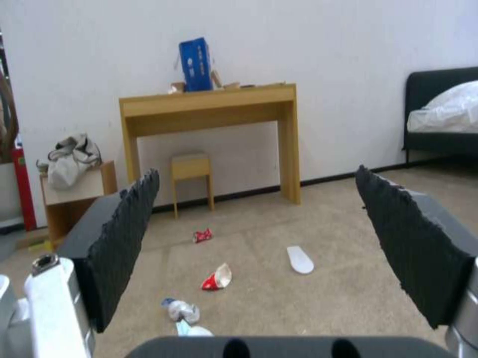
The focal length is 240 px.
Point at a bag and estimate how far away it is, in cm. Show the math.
Position in the image: (77, 153)
Endpoints: (56, 144), (80, 174)
Apparent span = √((80 - 56)² + (174 - 144)²) = 38 px
Physical span ≈ 27.5 cm
Distance = focal length · physical span / apparent span = 240 · 27.5 / 38 = 173.7 cm
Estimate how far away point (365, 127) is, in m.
2.688
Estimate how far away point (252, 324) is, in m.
0.944
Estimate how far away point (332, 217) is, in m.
1.800
